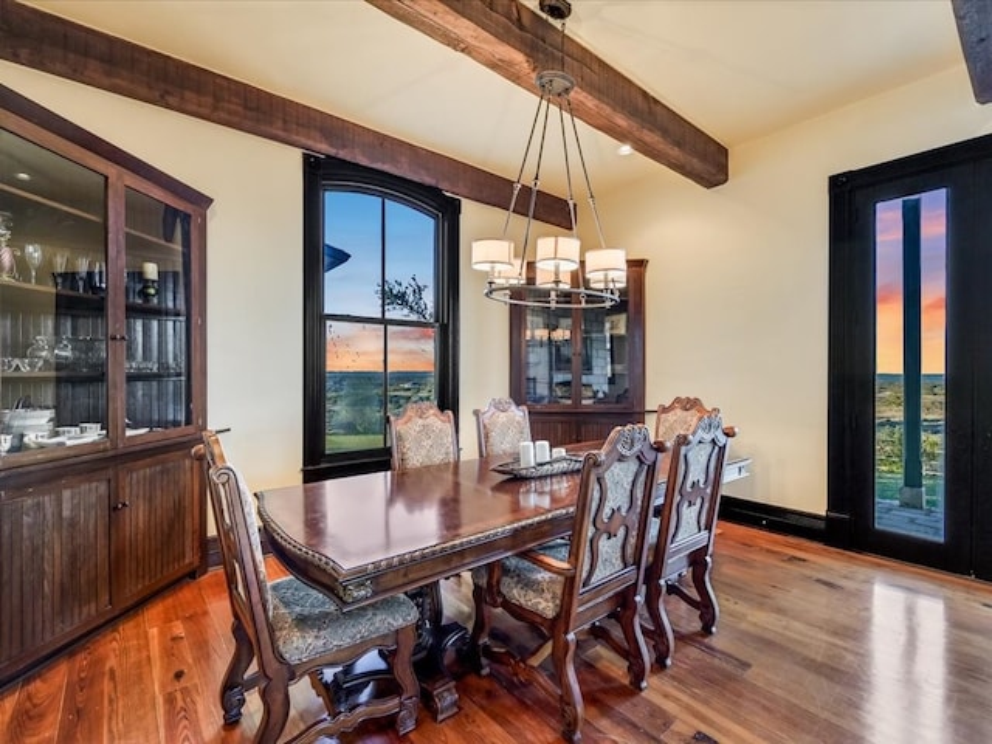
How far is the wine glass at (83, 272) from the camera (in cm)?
248.4
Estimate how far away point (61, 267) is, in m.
2.42
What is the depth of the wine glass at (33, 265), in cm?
233.8
